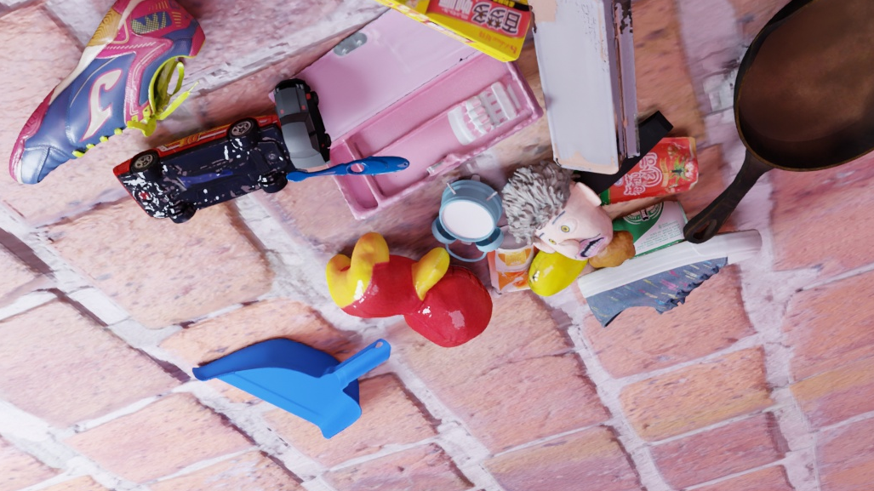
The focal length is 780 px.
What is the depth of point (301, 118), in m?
0.760
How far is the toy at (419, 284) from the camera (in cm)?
97.0
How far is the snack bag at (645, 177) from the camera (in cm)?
90.6
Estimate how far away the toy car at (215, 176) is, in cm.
82.3
